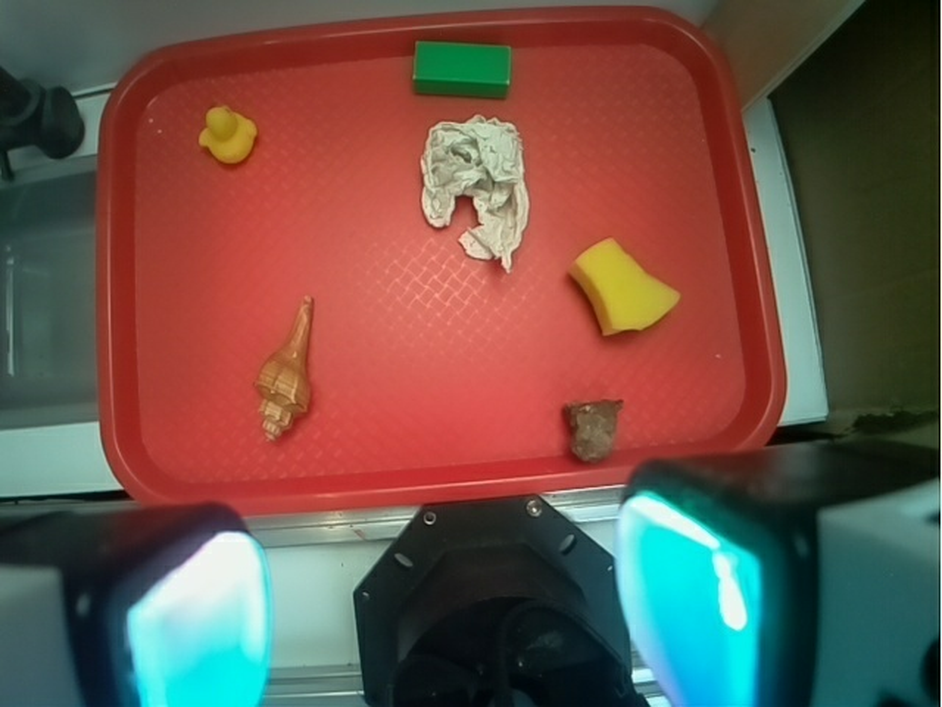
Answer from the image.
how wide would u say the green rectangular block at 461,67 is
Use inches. 1.4 in
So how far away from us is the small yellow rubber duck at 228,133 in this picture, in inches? 11.9 in
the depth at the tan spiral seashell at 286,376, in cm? 28.8 cm
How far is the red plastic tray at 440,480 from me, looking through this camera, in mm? 287 mm
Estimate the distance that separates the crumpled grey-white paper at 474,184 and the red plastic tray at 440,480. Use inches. 7.3 in
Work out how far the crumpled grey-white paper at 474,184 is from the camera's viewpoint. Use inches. 12.2 in
